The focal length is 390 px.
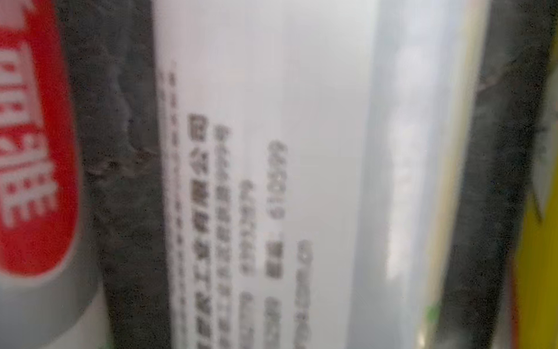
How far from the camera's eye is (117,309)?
0.098 m

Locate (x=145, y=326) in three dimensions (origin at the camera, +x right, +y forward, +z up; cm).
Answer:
(-3.5, 10.0, -3.7)

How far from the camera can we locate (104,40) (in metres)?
0.085

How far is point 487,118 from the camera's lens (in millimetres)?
98

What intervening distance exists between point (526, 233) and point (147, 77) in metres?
0.086

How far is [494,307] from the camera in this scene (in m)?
0.110

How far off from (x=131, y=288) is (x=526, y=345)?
90 millimetres

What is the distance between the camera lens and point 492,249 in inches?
4.18

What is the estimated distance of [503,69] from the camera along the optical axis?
0.314 ft

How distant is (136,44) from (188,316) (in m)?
0.056

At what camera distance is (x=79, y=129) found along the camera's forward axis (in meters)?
0.089

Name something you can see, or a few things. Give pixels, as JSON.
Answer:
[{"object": "white roll", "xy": [285, 161]}]

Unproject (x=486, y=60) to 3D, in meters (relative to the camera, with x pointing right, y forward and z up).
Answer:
(0.050, 0.095, 0.025)

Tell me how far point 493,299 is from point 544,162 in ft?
0.169

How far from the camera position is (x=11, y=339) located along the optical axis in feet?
0.181
